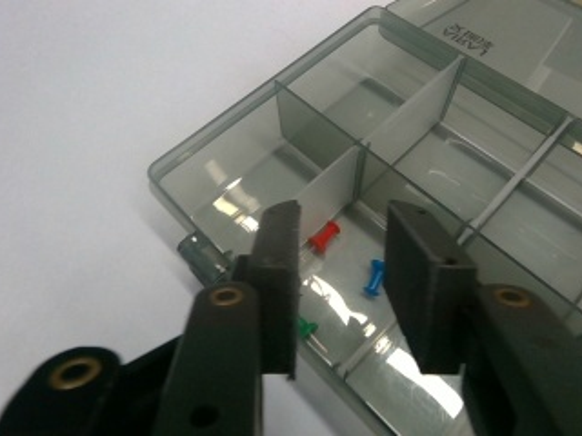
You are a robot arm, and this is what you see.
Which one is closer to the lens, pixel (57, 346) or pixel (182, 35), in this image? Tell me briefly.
Pixel (57, 346), I think.

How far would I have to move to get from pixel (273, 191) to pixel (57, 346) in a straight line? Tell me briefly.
About 10.9cm apart.

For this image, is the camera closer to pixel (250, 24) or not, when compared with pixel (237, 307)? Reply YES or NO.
NO

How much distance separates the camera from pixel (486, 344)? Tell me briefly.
6.2cm, roughly.

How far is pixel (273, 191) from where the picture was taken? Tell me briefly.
Estimated at 18.4cm.

